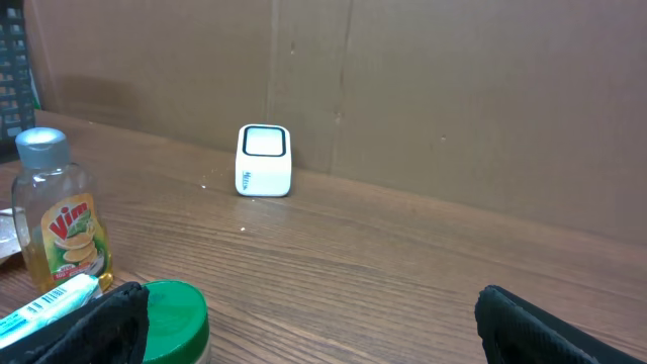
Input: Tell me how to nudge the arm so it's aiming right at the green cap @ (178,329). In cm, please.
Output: left: 9.0, down: 9.9
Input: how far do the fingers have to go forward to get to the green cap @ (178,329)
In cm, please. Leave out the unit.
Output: 7.5
